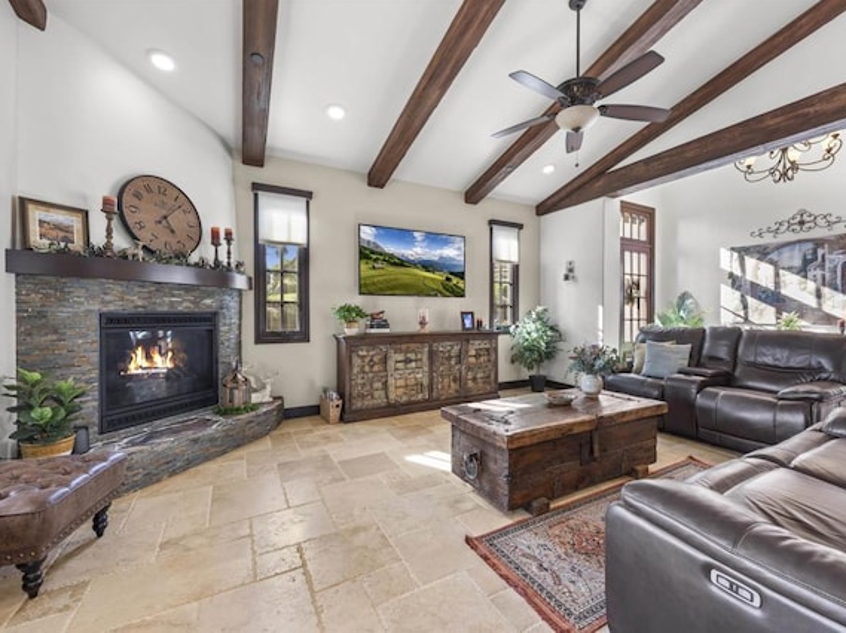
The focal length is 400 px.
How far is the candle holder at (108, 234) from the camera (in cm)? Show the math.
Edges: (109, 211), (109, 256)
Actual size ≈ 32.0 cm
Size in pixels = 256 - 211 = 45 px
Distance from the camera = focal length × actual size / size in pixels = 400 × 32.0 / 45 = 284.4 cm
